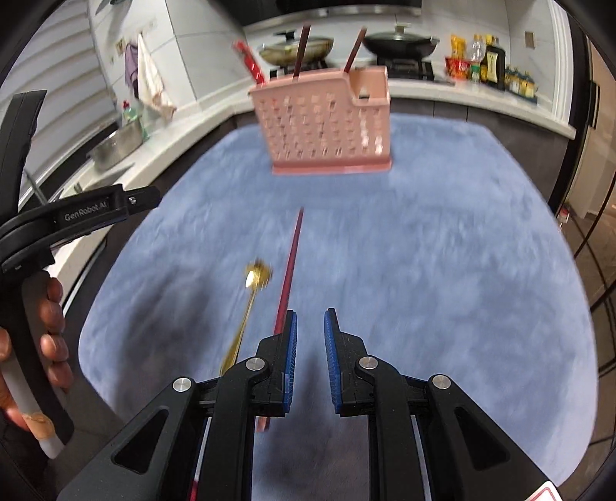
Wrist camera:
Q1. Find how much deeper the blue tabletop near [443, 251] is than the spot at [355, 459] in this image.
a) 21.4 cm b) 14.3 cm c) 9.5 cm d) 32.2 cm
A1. c)

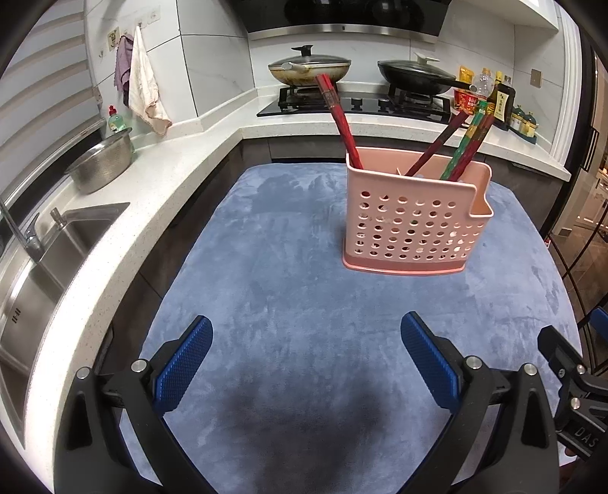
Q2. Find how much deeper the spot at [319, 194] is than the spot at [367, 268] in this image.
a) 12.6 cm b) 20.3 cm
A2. a)

